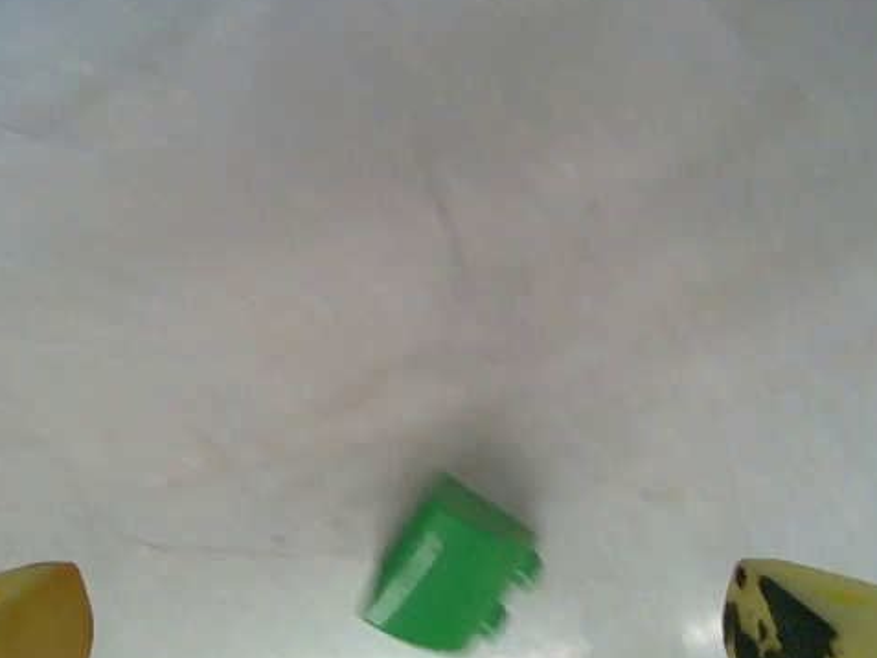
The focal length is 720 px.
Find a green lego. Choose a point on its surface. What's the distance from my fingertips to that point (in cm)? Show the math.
Where the fingertips would meet: pixel (405, 600), depth ≈ 9.3 cm
Green lego: pixel (445, 574), depth ≈ 16.4 cm
Forward = object depth - fingertip depth = 16.4 - 9.3 = 7.1 cm
Right of the fingertips ≈ 1.0 cm
Down from the fingertips ≈ 2.1 cm
Total distance = √(forward² + right² + down²) = √(7.1² + 1.0² + 2.1²) = 7.5 cm
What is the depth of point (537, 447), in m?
0.188
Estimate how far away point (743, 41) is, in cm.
17.8
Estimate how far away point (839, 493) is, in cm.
18.0
